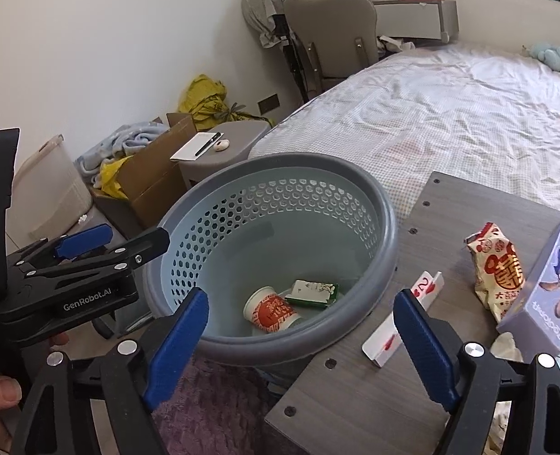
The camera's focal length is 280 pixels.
### Compared with the spot at pixel x=253, y=231, is the spot at pixel x=324, y=433 farther from the camera? Reply YES or NO.
NO

### Report the depth value at the spot at pixel x=485, y=202.
24 cm

### How far away does the spot at pixel x=209, y=438 sit from the point where this was shot?
25 cm

### Is the spot at pixel x=142, y=42 in excess of 40 cm from the lens? Reply YES or NO.
YES

### Give an estimate of the distance between the spot at pixel x=155, y=290 and the spot at pixel x=209, y=438.
19 cm

### Estimate how far from the lens the spot at pixel x=155, y=290 is.
24 cm

### Taking depth into account, what's the distance between the spot at pixel x=142, y=42 and the spot at pixel x=257, y=348?
139 cm

### What's the range from the camera to the spot at pixel x=257, y=348?
18 cm

